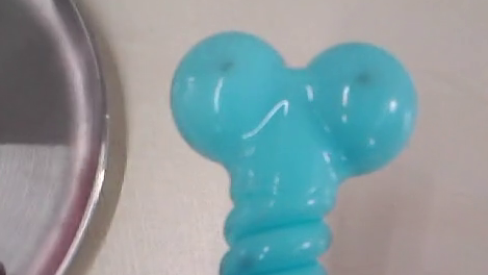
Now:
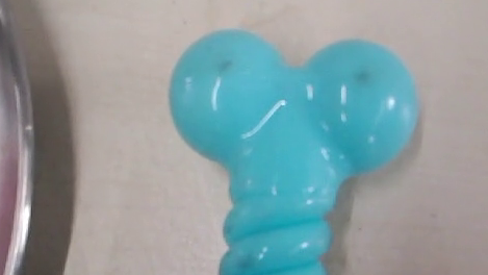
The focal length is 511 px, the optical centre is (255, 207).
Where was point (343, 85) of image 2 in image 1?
moved
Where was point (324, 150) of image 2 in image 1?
moved
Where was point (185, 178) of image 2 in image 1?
hidden
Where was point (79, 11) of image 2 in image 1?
[128, 43]
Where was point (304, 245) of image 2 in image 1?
moved
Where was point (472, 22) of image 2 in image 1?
hidden
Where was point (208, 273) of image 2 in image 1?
[202, 197]
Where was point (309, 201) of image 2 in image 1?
moved
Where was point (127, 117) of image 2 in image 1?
[156, 107]
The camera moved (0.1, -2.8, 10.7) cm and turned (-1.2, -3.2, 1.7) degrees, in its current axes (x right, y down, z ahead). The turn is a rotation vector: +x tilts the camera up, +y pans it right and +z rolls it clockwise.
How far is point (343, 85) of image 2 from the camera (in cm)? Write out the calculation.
In image 1: it moved, so can't triangulate
Depth: about 11.7 cm
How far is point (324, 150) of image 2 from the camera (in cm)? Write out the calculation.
In image 1: it moved, so can't triangulate
Depth: about 11.9 cm
